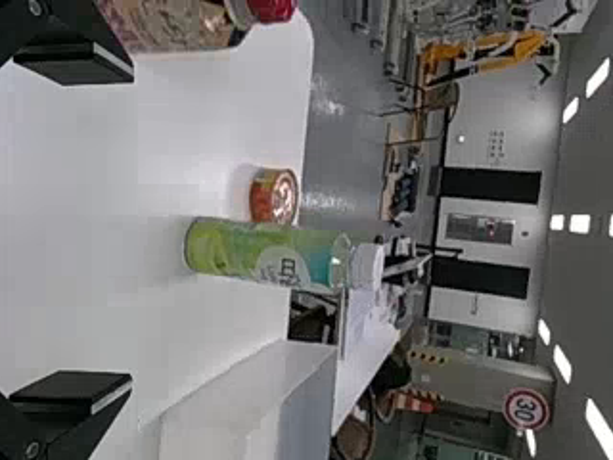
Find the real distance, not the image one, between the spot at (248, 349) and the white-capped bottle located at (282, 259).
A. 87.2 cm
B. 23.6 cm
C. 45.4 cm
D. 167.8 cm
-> B
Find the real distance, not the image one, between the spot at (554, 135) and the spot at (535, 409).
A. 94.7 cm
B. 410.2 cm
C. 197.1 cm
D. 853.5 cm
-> B
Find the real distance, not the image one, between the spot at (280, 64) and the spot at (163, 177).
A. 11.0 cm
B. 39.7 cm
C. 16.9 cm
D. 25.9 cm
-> D
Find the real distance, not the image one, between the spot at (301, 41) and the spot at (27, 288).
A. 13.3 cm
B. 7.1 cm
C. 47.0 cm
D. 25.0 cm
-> C
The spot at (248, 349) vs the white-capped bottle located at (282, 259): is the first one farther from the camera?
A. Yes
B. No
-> A
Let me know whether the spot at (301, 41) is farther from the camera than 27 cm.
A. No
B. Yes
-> B
